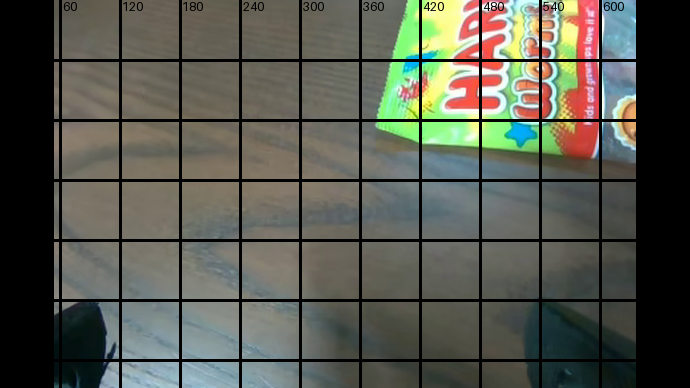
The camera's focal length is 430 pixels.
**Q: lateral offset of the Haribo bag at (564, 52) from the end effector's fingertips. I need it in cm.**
11.1 cm right

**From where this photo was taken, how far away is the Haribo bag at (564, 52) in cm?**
about 18.5 cm

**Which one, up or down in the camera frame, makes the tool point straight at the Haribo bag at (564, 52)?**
up

